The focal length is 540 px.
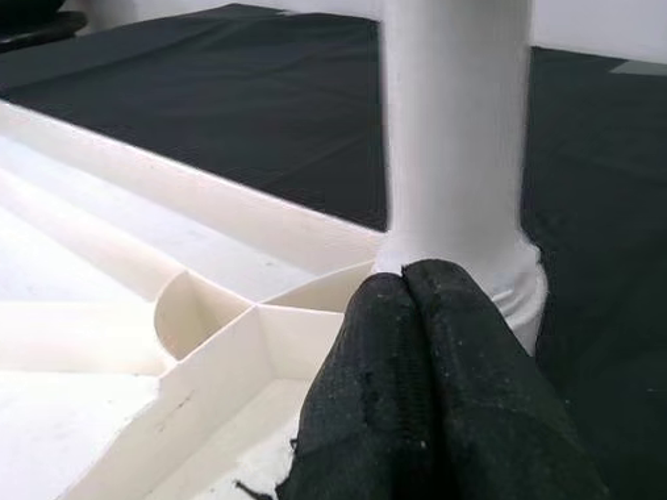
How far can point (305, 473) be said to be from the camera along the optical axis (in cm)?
6.2

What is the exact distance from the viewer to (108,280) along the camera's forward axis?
0.856 ft

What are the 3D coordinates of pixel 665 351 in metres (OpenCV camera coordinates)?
(0.128, 0.040, 0.199)

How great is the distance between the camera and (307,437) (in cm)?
6.5

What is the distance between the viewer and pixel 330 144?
15.98 inches

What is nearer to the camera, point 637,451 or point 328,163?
point 637,451

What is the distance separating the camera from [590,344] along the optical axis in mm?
207

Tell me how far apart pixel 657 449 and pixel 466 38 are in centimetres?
14.2

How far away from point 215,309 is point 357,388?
13.9 cm

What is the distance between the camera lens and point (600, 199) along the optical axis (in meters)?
0.299

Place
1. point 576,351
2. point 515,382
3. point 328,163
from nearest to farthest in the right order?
1. point 515,382
2. point 576,351
3. point 328,163

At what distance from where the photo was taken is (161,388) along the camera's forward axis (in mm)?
145

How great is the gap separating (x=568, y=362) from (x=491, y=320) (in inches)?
5.74

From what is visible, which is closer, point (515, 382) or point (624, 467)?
point (515, 382)

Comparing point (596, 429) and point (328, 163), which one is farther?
point (328, 163)

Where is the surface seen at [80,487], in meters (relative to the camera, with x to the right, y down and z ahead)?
(-0.059, 0.056, 0.133)

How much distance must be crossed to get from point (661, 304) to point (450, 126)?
0.473ft

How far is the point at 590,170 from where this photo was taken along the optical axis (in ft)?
1.079

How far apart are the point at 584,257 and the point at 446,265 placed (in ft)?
0.628

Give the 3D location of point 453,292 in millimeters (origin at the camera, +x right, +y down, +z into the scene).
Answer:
(18, 6, 79)

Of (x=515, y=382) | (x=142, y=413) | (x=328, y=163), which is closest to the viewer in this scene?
(x=515, y=382)

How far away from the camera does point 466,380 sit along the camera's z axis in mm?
64
